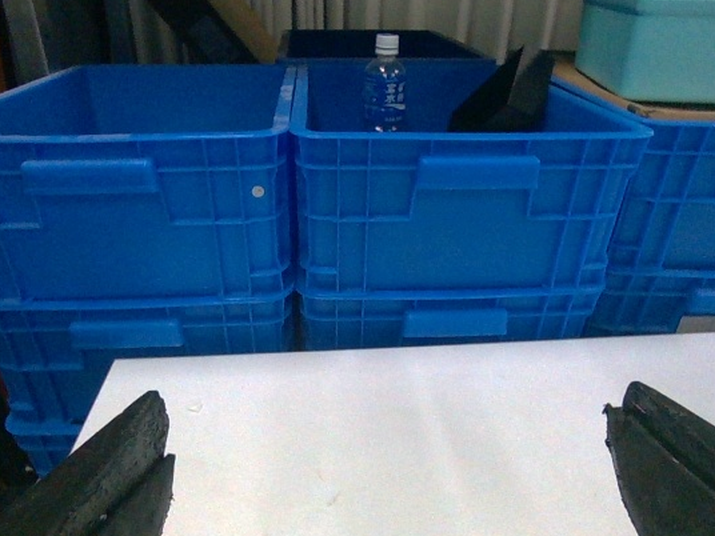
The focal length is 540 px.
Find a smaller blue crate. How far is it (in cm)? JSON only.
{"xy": [502, 316], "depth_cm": 53.0}
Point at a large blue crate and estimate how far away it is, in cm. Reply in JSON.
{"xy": [90, 183], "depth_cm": 42.3}
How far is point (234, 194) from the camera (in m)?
0.45
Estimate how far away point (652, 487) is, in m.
0.09
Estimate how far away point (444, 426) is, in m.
0.45
